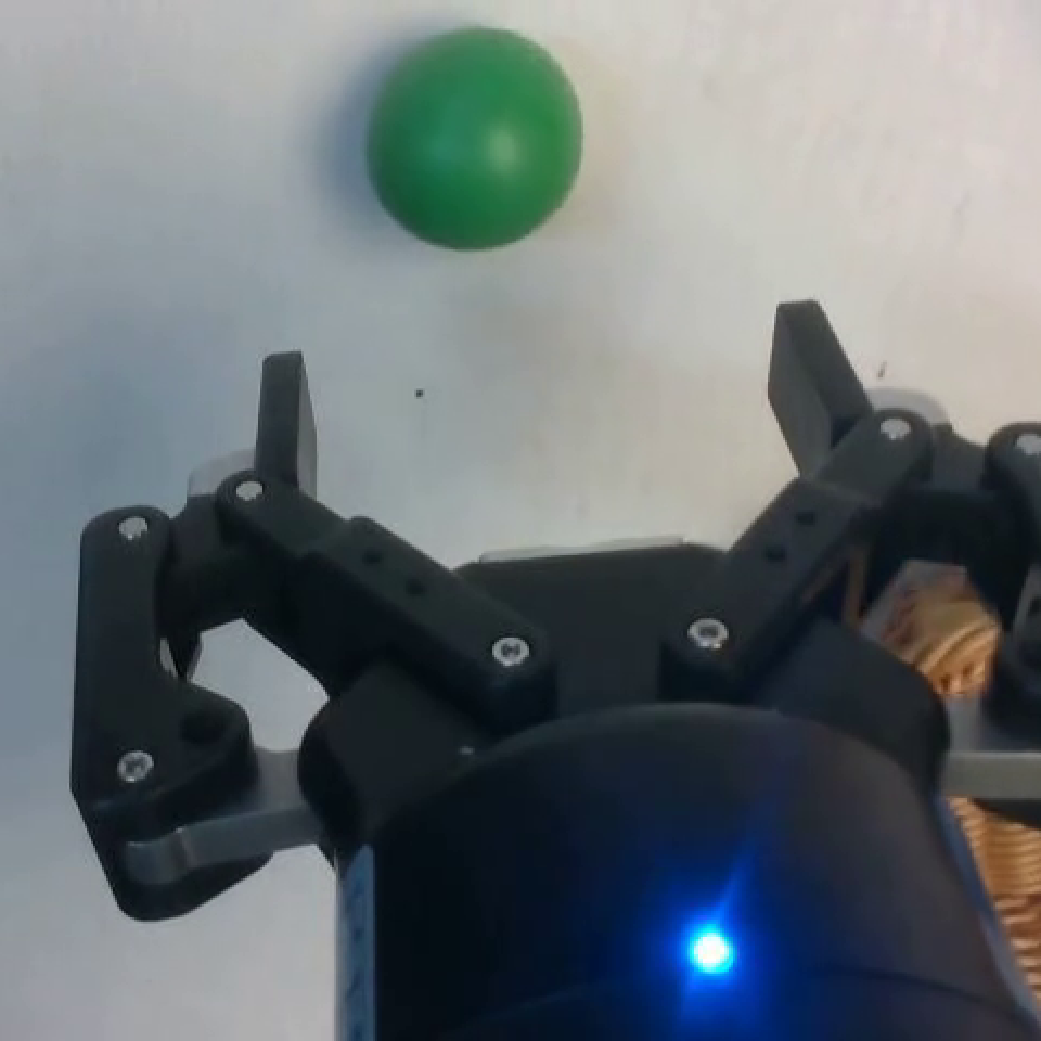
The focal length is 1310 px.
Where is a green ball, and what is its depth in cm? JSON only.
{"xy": [476, 135], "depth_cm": 25.2}
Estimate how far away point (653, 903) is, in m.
0.103
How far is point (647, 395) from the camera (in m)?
0.332
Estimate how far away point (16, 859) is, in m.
0.444
